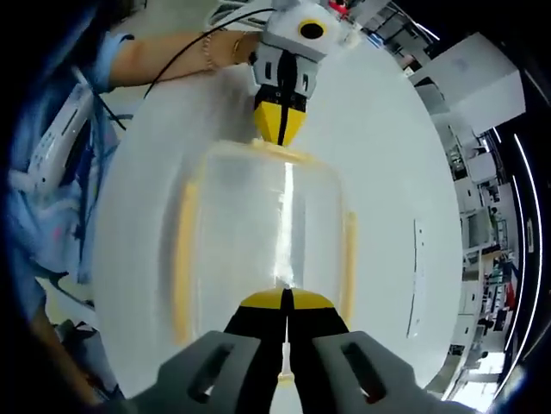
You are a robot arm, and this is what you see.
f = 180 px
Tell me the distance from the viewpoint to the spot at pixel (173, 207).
approximately 17.7 centimetres
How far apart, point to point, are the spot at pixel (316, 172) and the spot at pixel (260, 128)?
approximately 12.5 centimetres
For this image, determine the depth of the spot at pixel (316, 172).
approximately 26.4 centimetres
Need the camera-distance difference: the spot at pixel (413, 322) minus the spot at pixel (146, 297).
approximately 16.2 centimetres
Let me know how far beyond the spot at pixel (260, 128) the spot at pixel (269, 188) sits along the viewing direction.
approximately 5.9 centimetres
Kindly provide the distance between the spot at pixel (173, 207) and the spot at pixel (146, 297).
approximately 11.0 centimetres
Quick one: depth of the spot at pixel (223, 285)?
approximately 17.6 centimetres
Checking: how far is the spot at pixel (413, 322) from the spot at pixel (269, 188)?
approximately 46.4 centimetres
